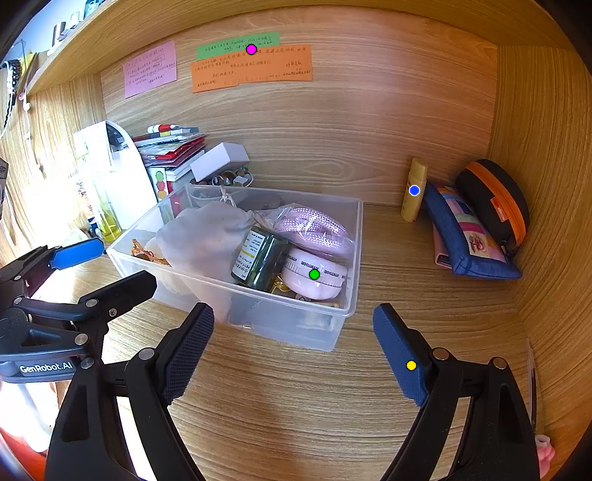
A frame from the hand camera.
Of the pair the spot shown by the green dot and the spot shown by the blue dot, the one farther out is the spot shown by the blue dot.
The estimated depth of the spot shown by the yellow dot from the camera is 0.062 m.
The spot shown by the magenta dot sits 0.262 m from the camera.
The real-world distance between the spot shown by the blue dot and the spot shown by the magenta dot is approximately 0.335 m.
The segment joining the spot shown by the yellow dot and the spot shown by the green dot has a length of 0.135 m.
